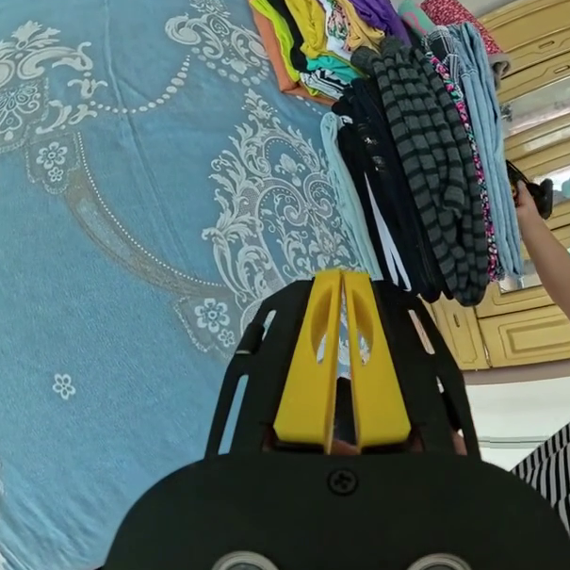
- Does point (316, 138) fall at a range of less than 1000 mm from the camera? (Y/N)
- Y
- i need the depth for point (289, 115)
Give it in millimeters.
- 725 mm
- Guess how far point (463, 280) is from the lens. Give it in millimeters.
- 548 mm
- Tell me how far into the scene point (308, 253) sits, measured from the camera. Give it in millimeters.
- 660 mm
- Which one's further back, point (536, 333) or point (502, 343)?
- point (502, 343)
